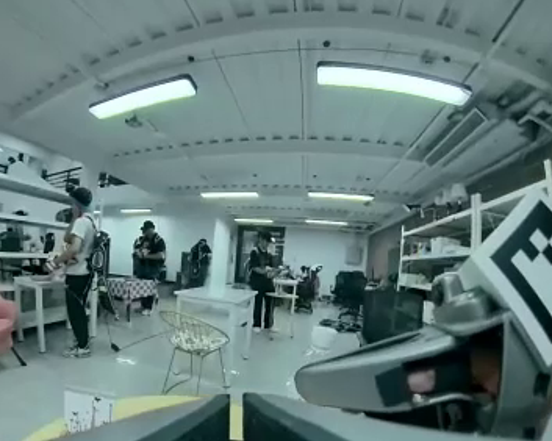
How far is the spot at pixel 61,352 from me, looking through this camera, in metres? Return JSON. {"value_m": 1.54}
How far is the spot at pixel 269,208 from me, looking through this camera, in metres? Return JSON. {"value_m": 5.30}
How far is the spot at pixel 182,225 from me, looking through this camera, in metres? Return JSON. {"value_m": 4.98}
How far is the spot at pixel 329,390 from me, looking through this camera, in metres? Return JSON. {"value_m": 0.13}
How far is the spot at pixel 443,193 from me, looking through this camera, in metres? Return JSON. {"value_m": 3.06}
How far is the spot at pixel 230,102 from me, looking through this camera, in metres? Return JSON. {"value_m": 2.73}
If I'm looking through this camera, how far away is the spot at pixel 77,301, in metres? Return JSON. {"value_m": 1.64}
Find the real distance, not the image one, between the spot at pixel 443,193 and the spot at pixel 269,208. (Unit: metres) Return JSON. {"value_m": 3.29}
